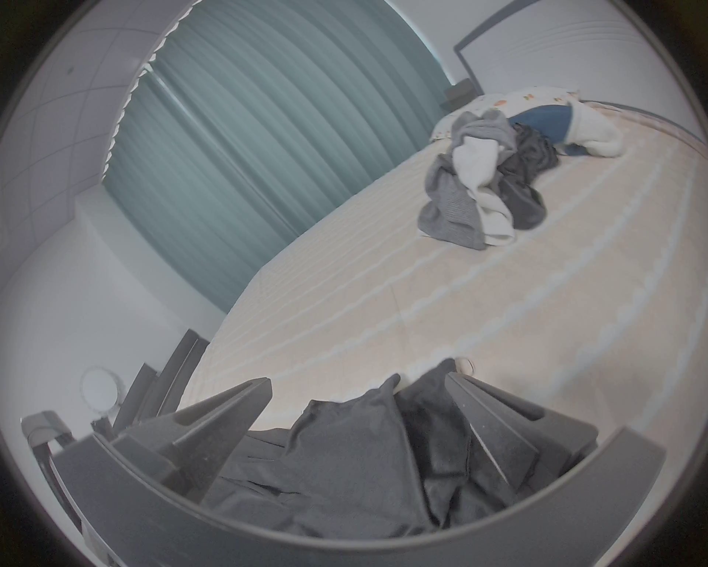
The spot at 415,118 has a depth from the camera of one hundred eight centimetres.
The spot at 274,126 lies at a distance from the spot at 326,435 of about one hundred seventy-one centimetres.
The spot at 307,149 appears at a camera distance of one hundred twenty-two centimetres.
